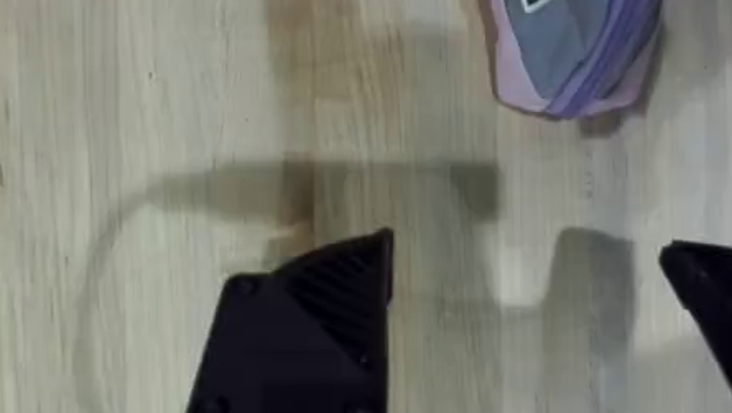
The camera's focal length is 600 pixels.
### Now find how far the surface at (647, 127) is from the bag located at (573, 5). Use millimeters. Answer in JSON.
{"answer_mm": 96}

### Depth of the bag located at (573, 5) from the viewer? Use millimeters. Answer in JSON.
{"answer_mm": 240}

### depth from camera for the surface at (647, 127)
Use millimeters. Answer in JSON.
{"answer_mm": 302}

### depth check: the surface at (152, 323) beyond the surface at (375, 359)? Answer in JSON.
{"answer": true}

